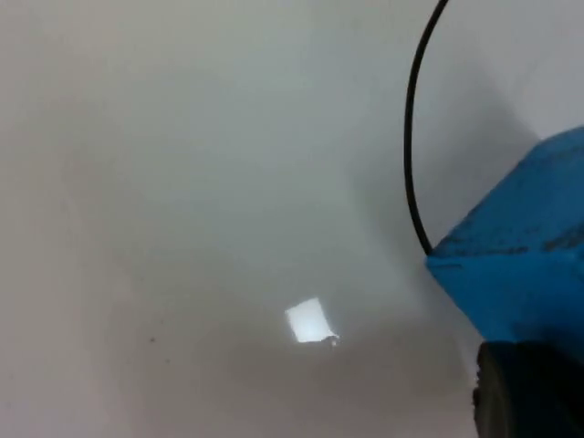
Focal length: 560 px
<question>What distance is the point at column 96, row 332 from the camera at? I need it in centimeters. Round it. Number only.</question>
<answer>12</answer>
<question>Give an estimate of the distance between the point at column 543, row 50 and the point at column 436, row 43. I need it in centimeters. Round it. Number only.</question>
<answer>3</answer>
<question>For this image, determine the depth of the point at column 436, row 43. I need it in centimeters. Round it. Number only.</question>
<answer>15</answer>
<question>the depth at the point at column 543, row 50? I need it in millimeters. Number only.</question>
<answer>161</answer>
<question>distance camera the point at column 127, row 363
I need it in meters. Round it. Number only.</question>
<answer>0.13</answer>
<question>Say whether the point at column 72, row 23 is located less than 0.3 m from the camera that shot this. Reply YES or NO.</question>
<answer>YES</answer>
